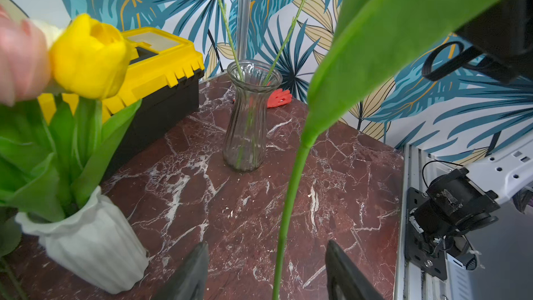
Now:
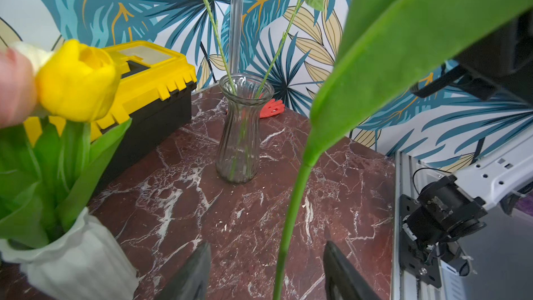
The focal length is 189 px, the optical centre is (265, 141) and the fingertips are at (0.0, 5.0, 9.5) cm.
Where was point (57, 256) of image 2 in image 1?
[72, 231]
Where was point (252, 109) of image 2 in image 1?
[260, 97]
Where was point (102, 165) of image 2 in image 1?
[113, 145]
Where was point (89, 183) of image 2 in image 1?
[101, 162]
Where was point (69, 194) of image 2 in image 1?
[82, 171]
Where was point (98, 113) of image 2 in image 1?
[110, 90]
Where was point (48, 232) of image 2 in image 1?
[64, 208]
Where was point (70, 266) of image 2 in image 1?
[85, 242]
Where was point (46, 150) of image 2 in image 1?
[60, 128]
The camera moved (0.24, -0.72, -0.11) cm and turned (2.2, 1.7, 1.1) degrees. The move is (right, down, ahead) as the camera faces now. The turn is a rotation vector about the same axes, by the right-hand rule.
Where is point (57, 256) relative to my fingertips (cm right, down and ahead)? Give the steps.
Match in image 1: (72, 231)
Lens distortion: small
With the camera's turn undone = (72, 231) rotated by (-2.2, -1.7, -1.1) degrees = (58, 247)
Parallax in y = 247 − 256 = -9 px, too small to triangulate
Depth ≈ 16.0 cm
Right of the camera ≈ -17.7 cm
Down from the camera ≈ 9.1 cm
Offset = (right, down, depth) − fingertips = (-17.7, 9.1, 16.0) − (0.0, 5.0, 9.5) = (-17.7, 4.1, 6.5) cm
Would the fingertips close on that exact spot? no
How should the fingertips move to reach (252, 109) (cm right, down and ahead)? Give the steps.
Match in image 1: (260, 97)
Lens distortion: small
With the camera's turn undone = (260, 97) rotated by (-2.2, -1.7, -1.1) degrees = (254, 105)
Parallax in y = 105 − 109 = -4 px, too small to triangulate
Depth ≈ 33.3 cm
Right of the camera ≈ -2.3 cm
Down from the camera ≈ -5.2 cm
Offset = (right, down, depth) − fingertips = (-2.3, -5.2, 33.3) − (0.0, 5.0, 9.5) = (-2.3, -10.2, 23.8) cm
Would the fingertips close on that exact spot? no
